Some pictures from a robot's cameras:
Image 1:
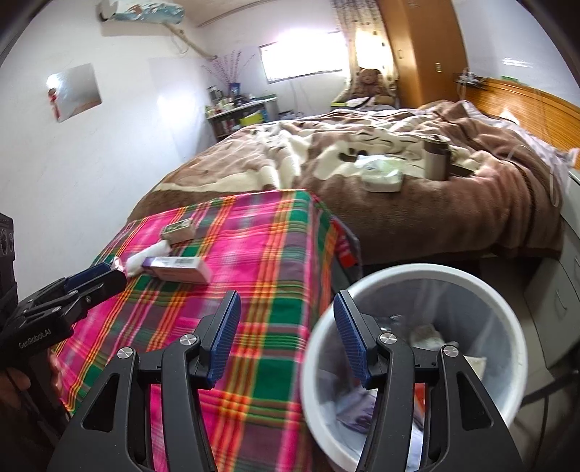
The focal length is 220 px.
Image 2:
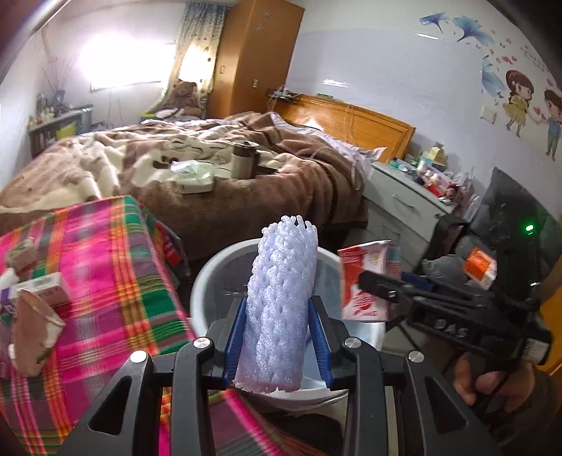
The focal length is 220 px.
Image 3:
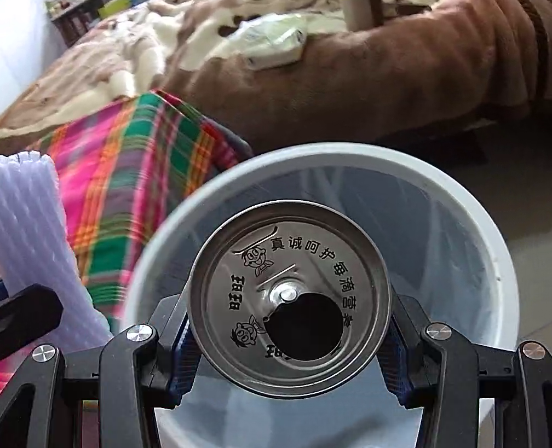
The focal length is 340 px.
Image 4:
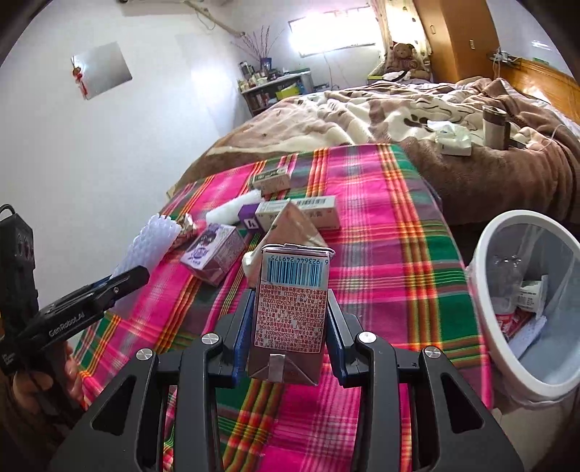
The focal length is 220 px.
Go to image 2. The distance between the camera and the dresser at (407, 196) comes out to 71.8 cm.
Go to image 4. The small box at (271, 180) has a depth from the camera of 36.0 cm.
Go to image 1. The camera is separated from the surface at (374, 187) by 50.2 cm.
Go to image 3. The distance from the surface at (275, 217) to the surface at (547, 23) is 71.5 cm.
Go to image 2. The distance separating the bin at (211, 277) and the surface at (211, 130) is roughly 113.5 cm.
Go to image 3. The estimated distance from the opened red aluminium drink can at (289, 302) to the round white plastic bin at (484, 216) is 15.4 cm.
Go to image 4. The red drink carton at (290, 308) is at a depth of 9.7 cm.
